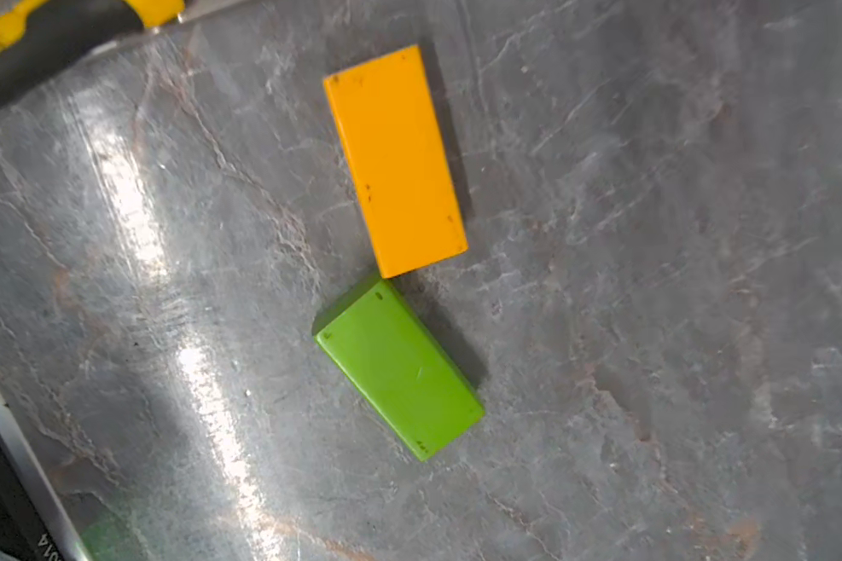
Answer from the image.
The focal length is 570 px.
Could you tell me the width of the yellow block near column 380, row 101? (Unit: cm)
Approximately 2.9 centimeters.
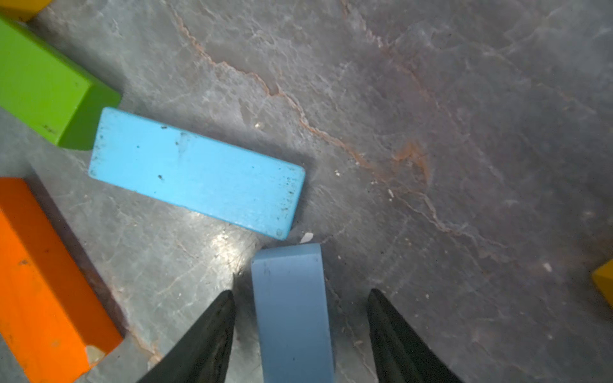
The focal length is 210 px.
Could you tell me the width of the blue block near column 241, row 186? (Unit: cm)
Approximately 2.8 centimeters.
